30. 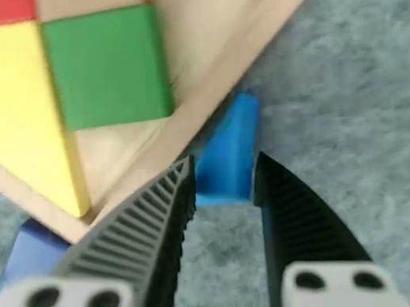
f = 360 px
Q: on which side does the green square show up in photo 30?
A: left
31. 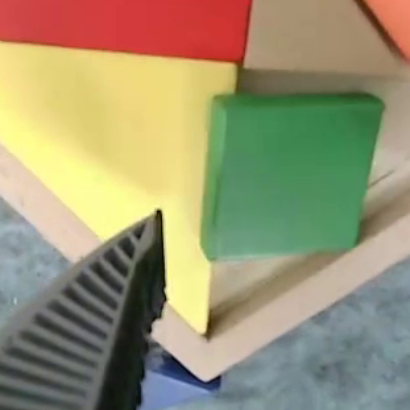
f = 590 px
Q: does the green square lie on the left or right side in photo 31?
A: right
